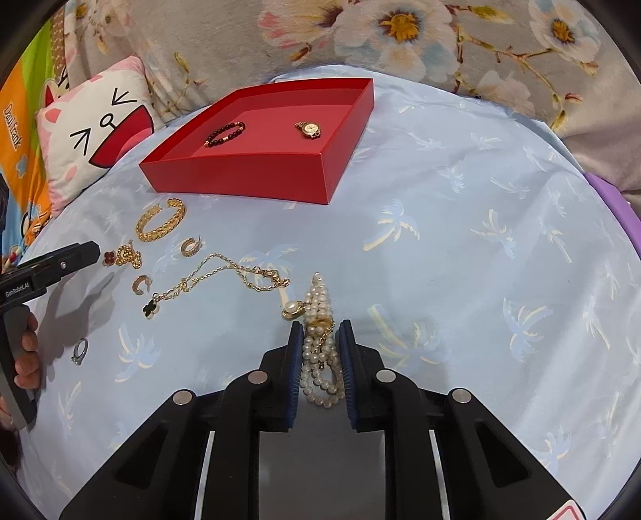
Measured from the camera, the surface at [180, 372] is 11.8cm away.
The range from the camera to the surface at [195, 93] is 43.7cm.
Given the surface at [520, 223] and the surface at [325, 337], the farther one from the lens is the surface at [520, 223].
distance from the surface at [195, 93] to the surface at [180, 372] is roughly 62.8cm
In the depth comparison of the surface at [242, 258] and the surface at [295, 374], the closer one is the surface at [295, 374].
The surface at [520, 223] and the surface at [242, 258] are 23.8cm apart.
